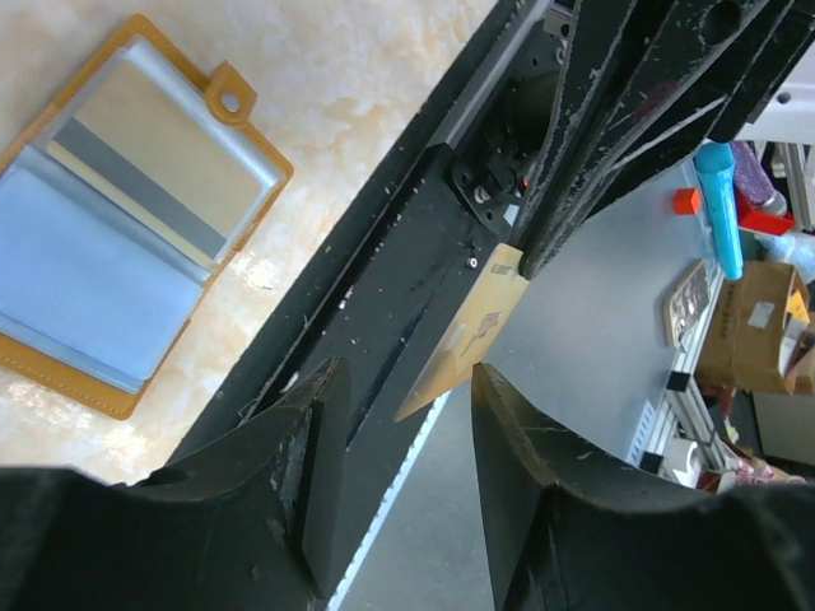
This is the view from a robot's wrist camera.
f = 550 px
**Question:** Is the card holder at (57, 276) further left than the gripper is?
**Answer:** Yes.

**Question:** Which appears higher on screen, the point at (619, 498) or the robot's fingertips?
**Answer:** The robot's fingertips.

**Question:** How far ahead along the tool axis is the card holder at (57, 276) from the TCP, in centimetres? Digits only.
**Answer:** 7.7

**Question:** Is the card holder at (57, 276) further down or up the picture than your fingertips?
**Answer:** Up.

